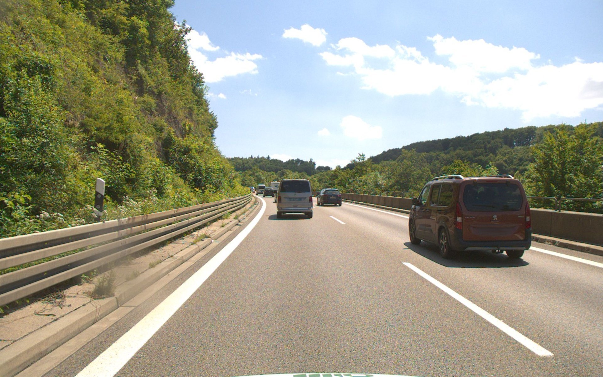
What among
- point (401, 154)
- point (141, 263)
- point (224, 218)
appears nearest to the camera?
point (141, 263)

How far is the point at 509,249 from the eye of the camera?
10162 millimetres

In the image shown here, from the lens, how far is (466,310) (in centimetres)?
648

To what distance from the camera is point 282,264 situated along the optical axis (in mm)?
10280

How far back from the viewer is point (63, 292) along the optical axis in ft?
21.3

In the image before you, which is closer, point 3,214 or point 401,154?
point 3,214

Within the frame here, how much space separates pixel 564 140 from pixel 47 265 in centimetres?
2611

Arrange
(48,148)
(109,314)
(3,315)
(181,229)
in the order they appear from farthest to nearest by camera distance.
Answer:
(181,229), (48,148), (109,314), (3,315)

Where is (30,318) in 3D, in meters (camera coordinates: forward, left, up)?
(5.37, 2.92, -1.34)

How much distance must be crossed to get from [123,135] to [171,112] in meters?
22.5

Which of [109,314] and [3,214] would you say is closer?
[109,314]

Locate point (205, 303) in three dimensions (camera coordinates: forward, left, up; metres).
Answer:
(6.82, 1.36, -1.51)

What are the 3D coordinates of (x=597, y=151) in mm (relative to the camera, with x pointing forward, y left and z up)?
(26435, -15178, 1678)

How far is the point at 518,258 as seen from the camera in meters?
11.4

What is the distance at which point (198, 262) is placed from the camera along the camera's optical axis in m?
10.5

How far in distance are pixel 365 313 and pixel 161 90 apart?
112ft

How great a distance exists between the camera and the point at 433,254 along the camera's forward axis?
11.9 m

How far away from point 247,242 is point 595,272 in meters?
8.66

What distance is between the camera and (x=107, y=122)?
53.5 ft

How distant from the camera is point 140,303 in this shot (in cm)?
674

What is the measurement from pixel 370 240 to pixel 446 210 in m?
3.93

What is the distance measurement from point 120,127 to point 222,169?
24300mm

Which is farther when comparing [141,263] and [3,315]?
[141,263]
